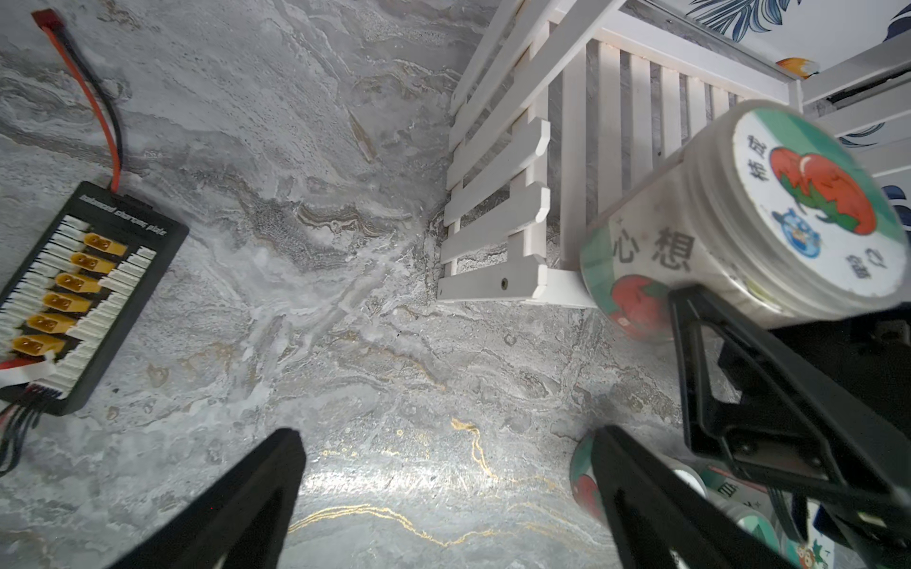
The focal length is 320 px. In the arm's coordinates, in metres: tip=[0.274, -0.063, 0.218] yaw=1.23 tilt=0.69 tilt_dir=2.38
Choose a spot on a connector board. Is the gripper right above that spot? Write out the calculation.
Connector board: pixel (80, 287)
Going straight down, the gripper lands at: (376, 361)
Error right in the image ≈ -0.202 m
Error up in the image ≈ 0.057 m
Image right, in the arm's axes = (cos(yaw), sin(yaw)) = (cos(1.23), sin(1.23)) = (0.334, 0.942)
Image up, in the arm's axes = (-sin(yaw), cos(yaw)) = (-0.942, 0.334)
Move = error right × image right + error up × image up = -0.202 × (0.334, 0.942) + 0.057 × (-0.942, 0.334) = (-0.121, -0.171) m
Goal = tip + move = (0.274, -0.063) + (-0.121, -0.171) = (0.153, -0.234) m
Distance to move = √((-0.121)² + (-0.171)²) = 0.209 m
Lined up (within 0.02 m)? 0.209 ≥ 0.02, so no
